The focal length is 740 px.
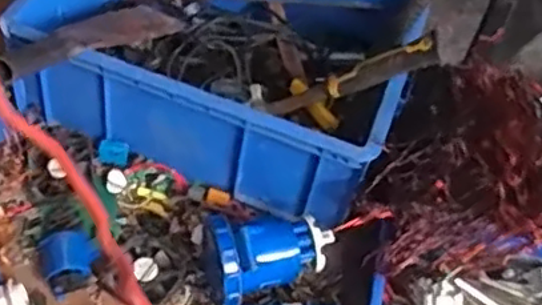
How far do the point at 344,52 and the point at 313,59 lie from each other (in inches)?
1.78

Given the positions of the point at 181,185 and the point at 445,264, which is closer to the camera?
the point at 445,264

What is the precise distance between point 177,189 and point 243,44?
234 millimetres

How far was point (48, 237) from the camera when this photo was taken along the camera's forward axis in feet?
2.898

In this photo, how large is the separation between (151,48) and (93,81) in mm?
156

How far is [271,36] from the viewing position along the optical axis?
1.068 m

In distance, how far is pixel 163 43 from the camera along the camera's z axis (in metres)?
1.023

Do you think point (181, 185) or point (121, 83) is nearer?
point (121, 83)

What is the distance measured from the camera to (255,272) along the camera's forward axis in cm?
82.3

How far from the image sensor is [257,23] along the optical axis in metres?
1.072

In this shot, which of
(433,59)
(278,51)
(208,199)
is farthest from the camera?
(278,51)

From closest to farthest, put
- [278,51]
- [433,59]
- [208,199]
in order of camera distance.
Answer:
[433,59] < [208,199] < [278,51]

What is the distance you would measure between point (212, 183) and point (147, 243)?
0.120m

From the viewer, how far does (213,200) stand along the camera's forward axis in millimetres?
955

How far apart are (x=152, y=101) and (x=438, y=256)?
37.5 centimetres

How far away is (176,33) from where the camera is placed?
1026 millimetres

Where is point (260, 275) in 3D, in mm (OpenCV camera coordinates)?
(-13, 134, 830)

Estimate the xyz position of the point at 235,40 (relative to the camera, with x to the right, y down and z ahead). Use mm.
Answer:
(-52, -159, 1047)

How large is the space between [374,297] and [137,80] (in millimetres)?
355

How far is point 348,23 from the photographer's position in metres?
1.080

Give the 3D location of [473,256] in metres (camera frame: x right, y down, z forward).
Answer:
(0.223, 0.115, 0.865)

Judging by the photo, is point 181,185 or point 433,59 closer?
point 433,59

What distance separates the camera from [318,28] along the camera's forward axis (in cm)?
109.3
